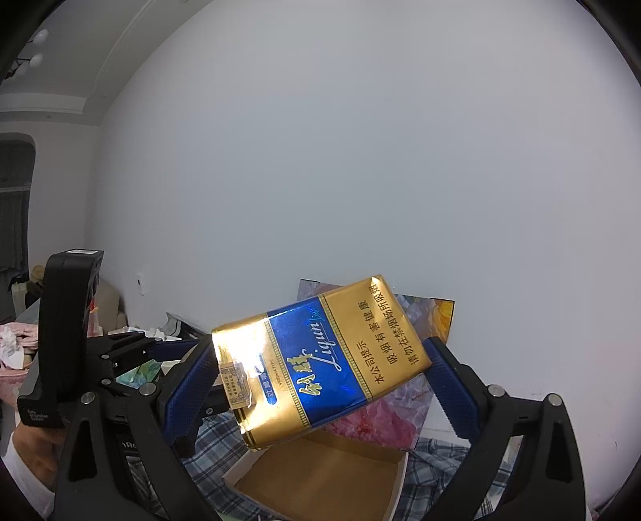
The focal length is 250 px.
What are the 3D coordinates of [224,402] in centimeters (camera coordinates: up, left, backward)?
(-9.5, 6.7, -14.6)

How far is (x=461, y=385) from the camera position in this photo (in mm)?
73

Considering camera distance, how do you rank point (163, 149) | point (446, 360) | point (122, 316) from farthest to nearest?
point (122, 316) > point (163, 149) > point (446, 360)

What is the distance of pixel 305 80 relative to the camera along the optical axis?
17.07 inches

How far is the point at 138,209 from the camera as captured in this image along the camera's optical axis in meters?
0.814

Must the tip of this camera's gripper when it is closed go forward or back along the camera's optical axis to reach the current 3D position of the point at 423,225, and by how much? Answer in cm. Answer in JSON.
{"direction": "forward", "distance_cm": 25.5}

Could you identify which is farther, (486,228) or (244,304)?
(244,304)

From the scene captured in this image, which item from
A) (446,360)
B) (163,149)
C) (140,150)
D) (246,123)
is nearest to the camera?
(446,360)

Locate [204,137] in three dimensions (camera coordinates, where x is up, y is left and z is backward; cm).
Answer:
(38.4, 33.9, -59.1)

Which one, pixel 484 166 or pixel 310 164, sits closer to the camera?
pixel 484 166

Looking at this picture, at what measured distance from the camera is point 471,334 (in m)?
0.364

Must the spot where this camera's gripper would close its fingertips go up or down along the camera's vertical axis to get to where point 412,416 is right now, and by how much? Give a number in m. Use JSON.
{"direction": "down", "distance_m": 0.224}

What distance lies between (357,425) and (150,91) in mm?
1473

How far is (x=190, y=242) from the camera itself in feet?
2.183

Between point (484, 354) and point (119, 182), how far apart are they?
158.2 cm

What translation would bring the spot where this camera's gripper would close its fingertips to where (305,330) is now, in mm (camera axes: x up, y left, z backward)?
(10, 7, 27)

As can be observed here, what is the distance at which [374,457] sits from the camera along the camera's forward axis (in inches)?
13.11

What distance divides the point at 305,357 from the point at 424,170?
1.272ft

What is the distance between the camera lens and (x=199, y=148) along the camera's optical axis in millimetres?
605

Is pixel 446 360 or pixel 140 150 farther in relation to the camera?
pixel 140 150

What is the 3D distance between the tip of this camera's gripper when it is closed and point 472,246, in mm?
341

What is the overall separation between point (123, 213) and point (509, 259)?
142.2cm

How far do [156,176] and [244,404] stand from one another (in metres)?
0.952

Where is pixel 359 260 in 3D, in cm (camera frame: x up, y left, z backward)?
(1.3, -7.1, -44.3)

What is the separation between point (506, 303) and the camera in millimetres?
330

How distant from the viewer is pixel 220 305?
629 mm

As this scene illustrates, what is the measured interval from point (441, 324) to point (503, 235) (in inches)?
7.29
